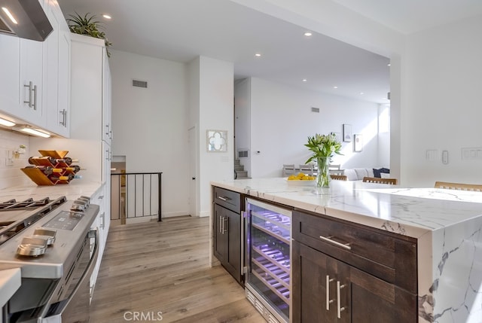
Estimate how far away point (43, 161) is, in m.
2.053
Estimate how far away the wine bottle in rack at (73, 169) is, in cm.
234.2
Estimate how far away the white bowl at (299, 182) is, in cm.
215.6
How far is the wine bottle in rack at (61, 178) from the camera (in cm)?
215.9
